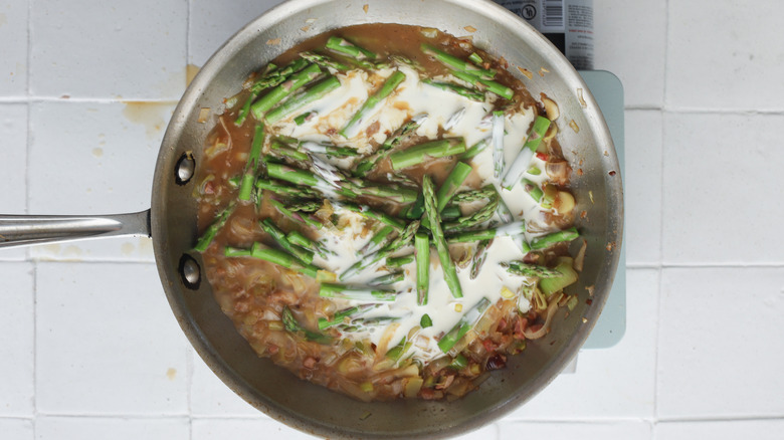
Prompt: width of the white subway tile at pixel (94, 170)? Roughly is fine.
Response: 0.11 m

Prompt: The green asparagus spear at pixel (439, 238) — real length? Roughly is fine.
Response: 0.08 m

